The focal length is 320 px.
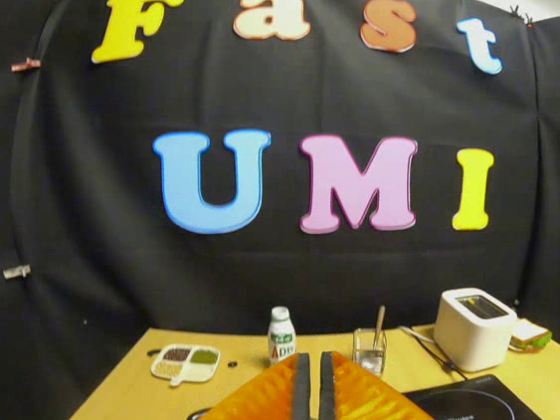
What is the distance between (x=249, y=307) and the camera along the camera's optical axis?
0.93 metres

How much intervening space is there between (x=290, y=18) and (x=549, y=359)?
1289mm

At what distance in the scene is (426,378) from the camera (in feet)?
1.84

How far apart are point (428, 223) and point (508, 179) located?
39.6 centimetres

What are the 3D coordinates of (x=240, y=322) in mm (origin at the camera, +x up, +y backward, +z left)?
(-396, -929, 129)

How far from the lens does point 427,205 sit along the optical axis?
3.029 ft

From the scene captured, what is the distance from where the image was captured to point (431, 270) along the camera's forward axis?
0.95 m

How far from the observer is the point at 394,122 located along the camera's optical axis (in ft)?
2.89

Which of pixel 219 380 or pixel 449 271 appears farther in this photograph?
pixel 449 271

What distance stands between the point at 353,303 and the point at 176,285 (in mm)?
550

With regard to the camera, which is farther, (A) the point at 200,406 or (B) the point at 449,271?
(B) the point at 449,271

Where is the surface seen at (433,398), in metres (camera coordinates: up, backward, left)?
(-0.390, -0.431, -0.265)

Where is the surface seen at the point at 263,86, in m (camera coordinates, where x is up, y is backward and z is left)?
(0.397, -0.841, 0.054)

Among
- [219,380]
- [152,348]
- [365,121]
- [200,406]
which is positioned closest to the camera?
[200,406]

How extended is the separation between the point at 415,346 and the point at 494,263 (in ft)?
1.80

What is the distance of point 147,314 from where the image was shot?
897 mm

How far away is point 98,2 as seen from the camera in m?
0.73

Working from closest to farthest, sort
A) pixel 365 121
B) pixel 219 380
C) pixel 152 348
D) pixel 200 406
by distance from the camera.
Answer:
pixel 200 406, pixel 219 380, pixel 152 348, pixel 365 121

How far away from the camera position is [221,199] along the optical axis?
2.876 feet

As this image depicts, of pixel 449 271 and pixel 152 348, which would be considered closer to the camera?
pixel 152 348

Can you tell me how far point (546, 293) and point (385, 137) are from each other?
3.038ft

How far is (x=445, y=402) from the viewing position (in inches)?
16.13

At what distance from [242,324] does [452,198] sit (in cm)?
81.4
